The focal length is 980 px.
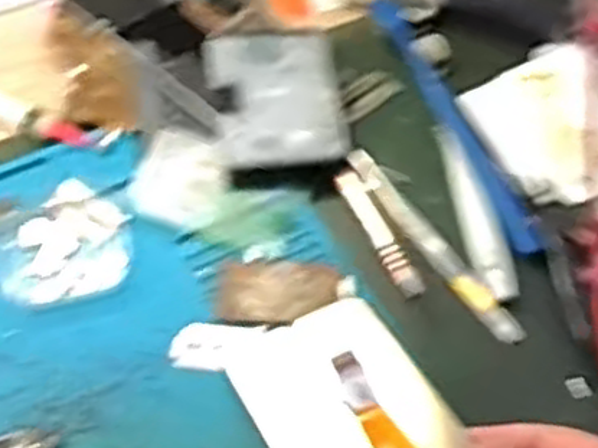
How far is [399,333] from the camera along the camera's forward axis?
470 millimetres

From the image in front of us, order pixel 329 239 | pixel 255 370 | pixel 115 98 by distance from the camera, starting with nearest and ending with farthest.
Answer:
pixel 255 370 → pixel 329 239 → pixel 115 98

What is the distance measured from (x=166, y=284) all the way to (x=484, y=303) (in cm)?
15.9

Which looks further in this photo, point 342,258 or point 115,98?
point 115,98

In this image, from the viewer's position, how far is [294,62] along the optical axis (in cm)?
55.8

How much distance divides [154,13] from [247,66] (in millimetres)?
71

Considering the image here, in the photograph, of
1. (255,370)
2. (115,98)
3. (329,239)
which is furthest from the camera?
(115,98)

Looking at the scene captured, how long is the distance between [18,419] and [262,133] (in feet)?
0.618

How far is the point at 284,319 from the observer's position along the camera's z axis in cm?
48.4

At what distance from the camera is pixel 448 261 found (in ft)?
1.671

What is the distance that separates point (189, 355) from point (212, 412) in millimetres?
34

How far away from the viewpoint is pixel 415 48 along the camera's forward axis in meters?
0.571

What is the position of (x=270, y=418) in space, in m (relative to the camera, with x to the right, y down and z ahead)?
(-0.013, 0.088, 0.442)

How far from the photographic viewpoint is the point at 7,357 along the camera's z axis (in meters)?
0.480

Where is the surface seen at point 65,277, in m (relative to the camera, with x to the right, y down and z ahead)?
(-0.114, 0.028, 0.507)

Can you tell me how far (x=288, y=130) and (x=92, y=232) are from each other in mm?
113

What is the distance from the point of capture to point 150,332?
48.5 centimetres

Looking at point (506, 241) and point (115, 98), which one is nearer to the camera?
point (506, 241)

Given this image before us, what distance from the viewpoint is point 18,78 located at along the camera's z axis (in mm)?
598

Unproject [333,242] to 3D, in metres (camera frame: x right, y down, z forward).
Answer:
(0.019, 0.010, 0.511)

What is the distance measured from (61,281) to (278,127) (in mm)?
136

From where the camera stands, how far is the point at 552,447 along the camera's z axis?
396mm
